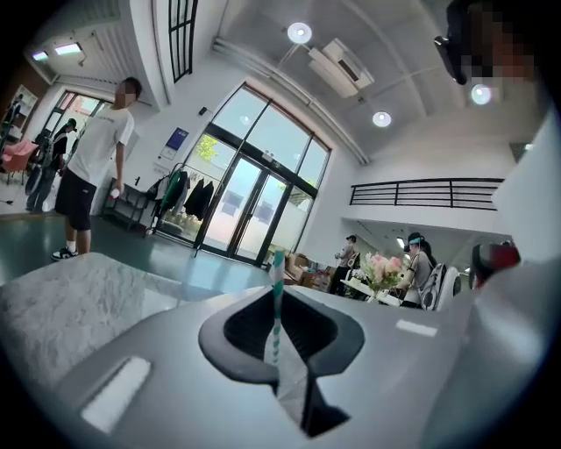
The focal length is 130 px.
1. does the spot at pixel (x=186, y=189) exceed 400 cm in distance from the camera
nope
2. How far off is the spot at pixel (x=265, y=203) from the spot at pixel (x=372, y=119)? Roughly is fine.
About 429 cm apart.
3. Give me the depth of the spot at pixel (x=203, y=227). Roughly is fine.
It's 267 cm away.
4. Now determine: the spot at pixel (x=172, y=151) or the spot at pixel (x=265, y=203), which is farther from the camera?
The spot at pixel (x=265, y=203) sits farther back.
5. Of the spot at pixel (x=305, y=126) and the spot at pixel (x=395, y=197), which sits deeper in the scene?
The spot at pixel (x=305, y=126) is further.
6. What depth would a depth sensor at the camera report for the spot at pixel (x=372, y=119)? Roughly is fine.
About 300 cm.
